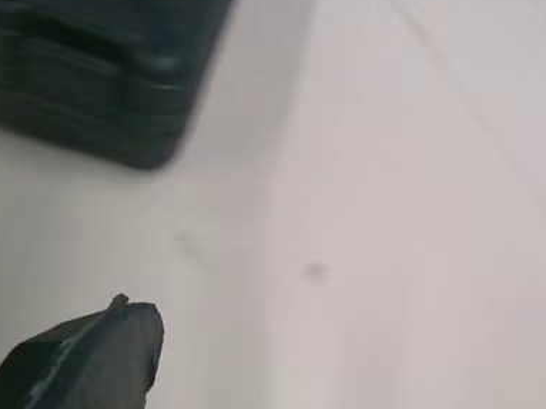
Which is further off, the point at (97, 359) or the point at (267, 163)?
The point at (267, 163)

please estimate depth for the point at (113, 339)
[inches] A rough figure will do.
About 3 inches

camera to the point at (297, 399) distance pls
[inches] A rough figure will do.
About 7 inches

